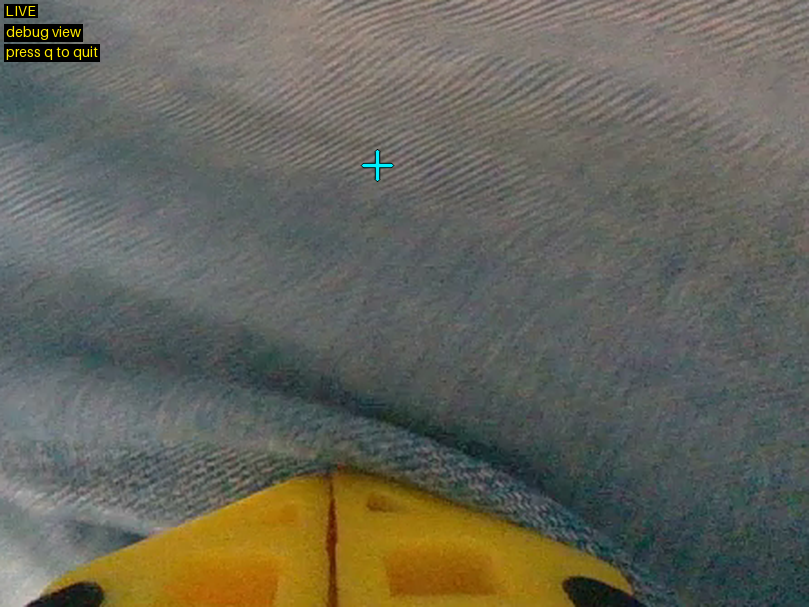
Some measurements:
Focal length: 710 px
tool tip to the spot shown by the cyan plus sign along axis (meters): 0.032
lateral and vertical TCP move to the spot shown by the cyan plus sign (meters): 0.007 to the right, 0.036 up
